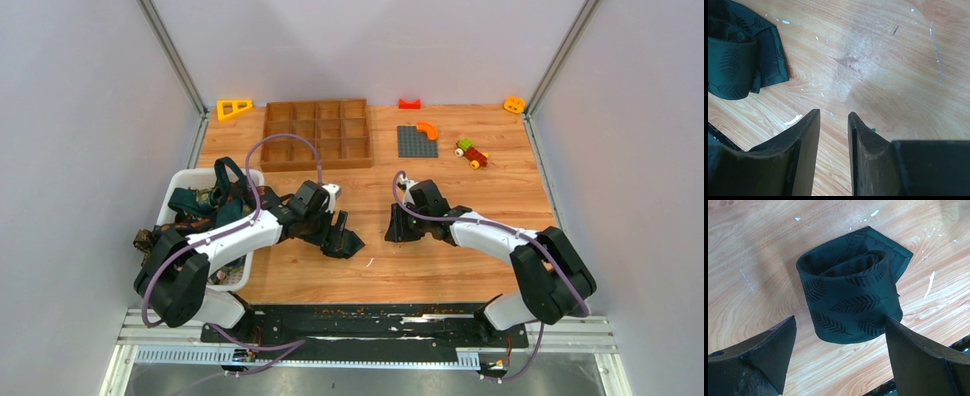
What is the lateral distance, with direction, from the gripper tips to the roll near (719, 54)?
left: 10.1 centimetres
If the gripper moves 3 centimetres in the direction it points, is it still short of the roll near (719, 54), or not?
yes
